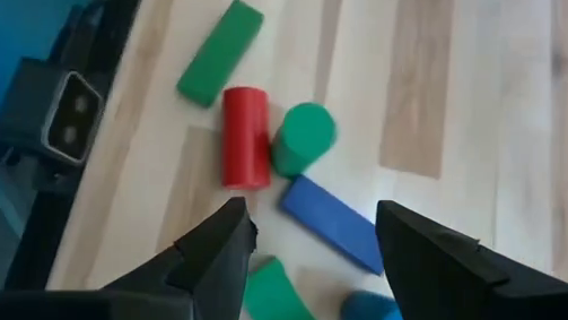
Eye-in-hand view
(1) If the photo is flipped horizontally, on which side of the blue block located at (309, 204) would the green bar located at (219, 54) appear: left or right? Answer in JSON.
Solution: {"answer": "right"}
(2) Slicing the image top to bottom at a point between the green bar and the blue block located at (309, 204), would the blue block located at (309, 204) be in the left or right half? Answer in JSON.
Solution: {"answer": "right"}
